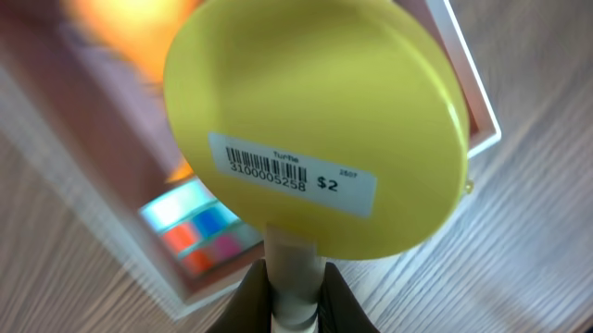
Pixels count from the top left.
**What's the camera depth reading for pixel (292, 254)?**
74 mm

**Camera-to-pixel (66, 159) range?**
143 mm

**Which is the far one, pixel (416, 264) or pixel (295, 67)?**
pixel (416, 264)

